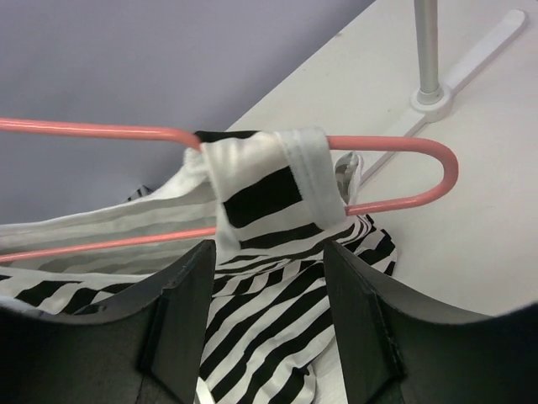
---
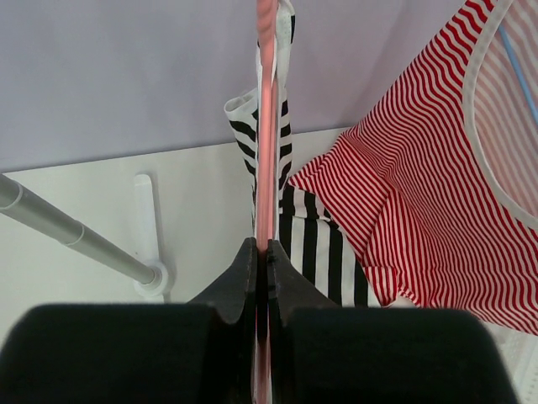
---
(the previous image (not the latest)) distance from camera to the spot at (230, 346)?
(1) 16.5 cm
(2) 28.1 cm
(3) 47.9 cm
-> 3
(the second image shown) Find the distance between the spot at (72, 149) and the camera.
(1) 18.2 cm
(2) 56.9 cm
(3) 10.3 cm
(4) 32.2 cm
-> 2
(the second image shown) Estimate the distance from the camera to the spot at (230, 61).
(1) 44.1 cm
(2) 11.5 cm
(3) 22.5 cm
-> 1
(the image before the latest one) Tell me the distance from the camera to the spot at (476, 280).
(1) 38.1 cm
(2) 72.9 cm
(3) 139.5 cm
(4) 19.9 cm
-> 1
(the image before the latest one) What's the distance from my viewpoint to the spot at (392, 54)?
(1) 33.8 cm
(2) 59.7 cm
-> 2
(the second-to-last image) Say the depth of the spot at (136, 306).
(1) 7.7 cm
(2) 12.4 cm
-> 1
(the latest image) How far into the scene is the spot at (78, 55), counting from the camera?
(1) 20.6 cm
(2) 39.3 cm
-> 2
